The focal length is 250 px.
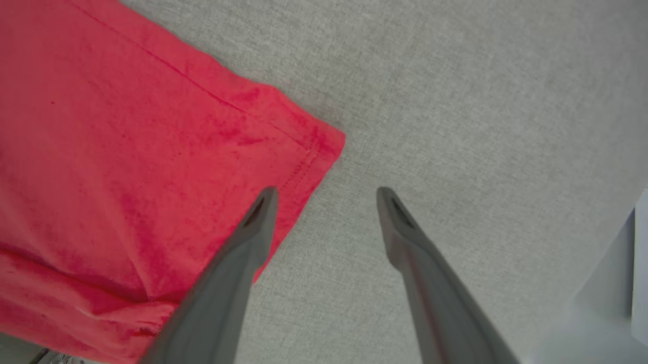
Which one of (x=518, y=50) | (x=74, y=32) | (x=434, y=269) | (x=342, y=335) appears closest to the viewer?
(x=434, y=269)

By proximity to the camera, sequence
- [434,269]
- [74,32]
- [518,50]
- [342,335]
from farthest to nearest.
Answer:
[342,335]
[518,50]
[74,32]
[434,269]

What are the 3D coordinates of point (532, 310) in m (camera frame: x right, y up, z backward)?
(0.181, -0.113, -0.203)

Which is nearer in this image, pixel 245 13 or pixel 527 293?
pixel 245 13

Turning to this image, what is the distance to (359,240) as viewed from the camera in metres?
0.162

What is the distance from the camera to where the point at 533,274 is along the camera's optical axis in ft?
0.624

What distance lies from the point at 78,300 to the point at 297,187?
0.147 m

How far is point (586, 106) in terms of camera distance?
15.8 cm

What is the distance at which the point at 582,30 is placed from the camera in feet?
0.479

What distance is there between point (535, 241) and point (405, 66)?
0.165 meters

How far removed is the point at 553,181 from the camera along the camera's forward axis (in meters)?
0.169

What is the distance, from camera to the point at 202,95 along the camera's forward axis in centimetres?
12.8

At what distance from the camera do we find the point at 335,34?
130 mm

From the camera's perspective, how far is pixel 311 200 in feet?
0.495

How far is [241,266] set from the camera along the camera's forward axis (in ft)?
0.237

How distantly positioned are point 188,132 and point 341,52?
9.3 cm

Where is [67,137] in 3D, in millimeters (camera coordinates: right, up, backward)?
(-135, 22, -125)

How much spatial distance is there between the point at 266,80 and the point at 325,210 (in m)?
0.082

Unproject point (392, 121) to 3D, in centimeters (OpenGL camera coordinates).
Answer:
(4.1, 3.4, -14.4)

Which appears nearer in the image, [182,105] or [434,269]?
[434,269]

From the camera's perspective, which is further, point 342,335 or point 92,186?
point 342,335

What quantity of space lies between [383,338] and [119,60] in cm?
24.8

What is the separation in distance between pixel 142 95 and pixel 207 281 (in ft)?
0.366
